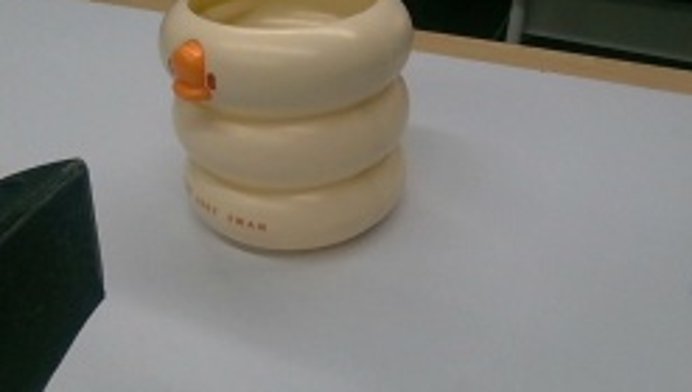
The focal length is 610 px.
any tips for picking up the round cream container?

grip it gently around the sides and keep clear of the bump sticking out near the top.

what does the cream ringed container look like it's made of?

smooth plastic or glazed ceramic

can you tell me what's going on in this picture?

a cream-coloured round container with three stacked rings and an orange beak-like bump sits on a pale tabletop. a dark, blocky shape pokes in from the left edge. there's a tan strip along the far edge of the table, with darker stuff beyond it.

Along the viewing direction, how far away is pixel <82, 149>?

0.336 m.

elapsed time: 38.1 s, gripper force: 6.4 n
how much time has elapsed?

38.1 s

